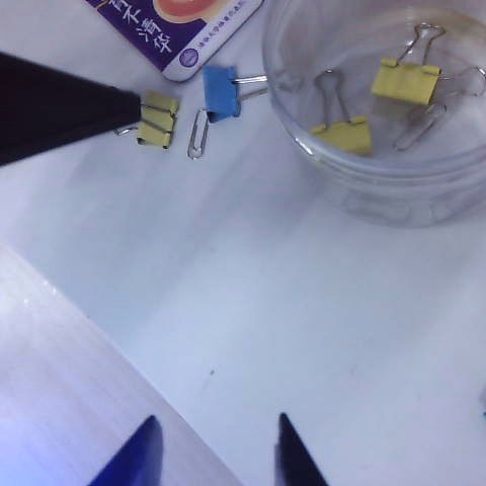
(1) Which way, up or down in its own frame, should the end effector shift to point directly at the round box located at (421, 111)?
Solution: Up.
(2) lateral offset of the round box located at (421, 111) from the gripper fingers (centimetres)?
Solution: Right by 7.5 centimetres.
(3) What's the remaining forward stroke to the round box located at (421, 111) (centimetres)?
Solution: 14.4 centimetres.
